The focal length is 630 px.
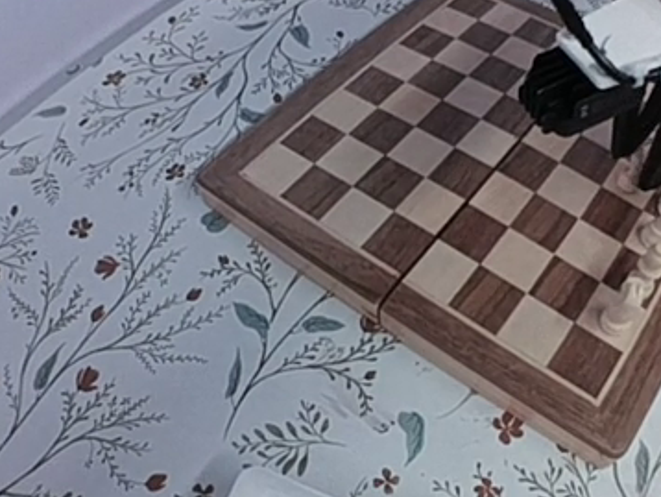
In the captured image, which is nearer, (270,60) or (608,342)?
(608,342)

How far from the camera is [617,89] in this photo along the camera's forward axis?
237mm

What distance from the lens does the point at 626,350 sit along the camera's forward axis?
29.4cm

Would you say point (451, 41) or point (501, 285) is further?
point (451, 41)

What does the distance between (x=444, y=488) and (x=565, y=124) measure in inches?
7.15

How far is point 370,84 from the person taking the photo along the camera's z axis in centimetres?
41.3

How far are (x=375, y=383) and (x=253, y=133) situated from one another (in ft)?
0.57

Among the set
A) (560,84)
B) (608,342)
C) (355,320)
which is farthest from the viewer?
(355,320)

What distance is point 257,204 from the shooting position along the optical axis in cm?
36.4

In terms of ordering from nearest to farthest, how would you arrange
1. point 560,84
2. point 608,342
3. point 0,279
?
point 560,84 < point 608,342 < point 0,279

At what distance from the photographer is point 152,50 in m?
0.49

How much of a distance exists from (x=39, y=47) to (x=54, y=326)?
10.27 inches

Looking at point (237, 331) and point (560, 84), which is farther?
point (237, 331)

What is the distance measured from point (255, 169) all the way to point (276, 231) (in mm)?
49

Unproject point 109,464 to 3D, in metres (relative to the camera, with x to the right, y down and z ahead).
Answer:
(-0.120, 0.114, 0.312)

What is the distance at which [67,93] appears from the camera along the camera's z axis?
47.6 centimetres

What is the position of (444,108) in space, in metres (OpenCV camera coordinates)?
(0.072, -0.091, 0.394)

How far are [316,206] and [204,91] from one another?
16.2 centimetres

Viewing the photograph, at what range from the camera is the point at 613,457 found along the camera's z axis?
26.8cm

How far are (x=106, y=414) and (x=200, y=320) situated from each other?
0.250ft

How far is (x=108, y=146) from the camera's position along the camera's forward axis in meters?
0.44

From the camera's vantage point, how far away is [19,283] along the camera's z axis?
379 millimetres

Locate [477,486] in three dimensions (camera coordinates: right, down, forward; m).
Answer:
(0.070, 0.118, 0.289)
